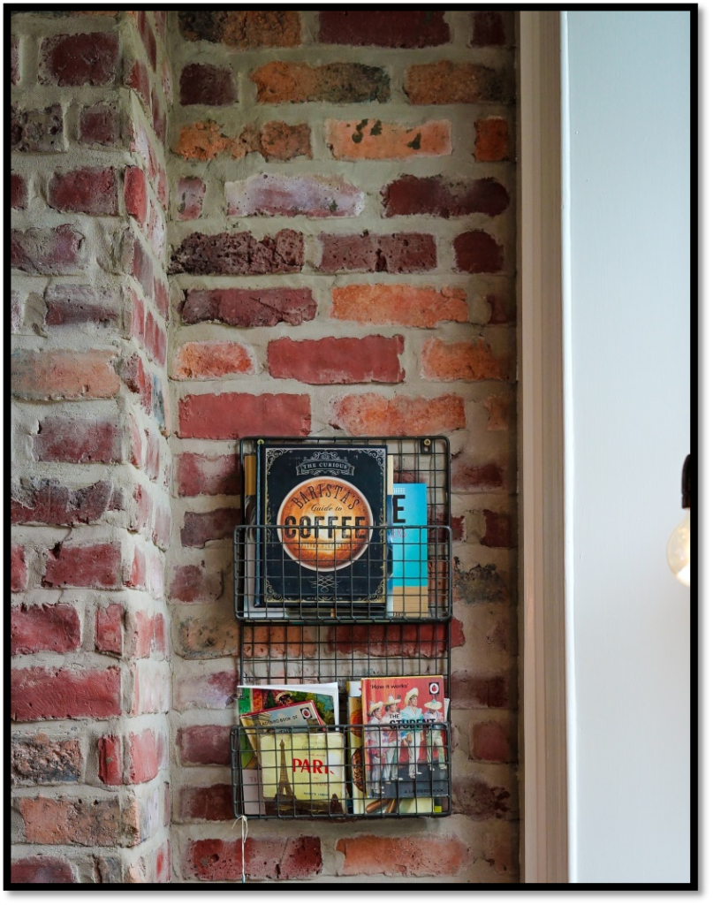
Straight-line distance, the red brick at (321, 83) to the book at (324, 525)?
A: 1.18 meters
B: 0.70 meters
B
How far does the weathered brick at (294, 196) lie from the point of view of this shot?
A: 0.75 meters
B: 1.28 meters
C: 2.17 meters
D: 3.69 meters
C
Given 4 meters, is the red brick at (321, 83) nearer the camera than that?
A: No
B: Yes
B
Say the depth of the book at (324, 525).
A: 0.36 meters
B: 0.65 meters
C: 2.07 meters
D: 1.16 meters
C
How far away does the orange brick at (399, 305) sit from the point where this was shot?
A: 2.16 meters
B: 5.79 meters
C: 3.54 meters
A
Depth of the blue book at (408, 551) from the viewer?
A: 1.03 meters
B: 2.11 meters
B
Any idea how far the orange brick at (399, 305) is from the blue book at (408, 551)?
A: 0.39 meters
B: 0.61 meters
A
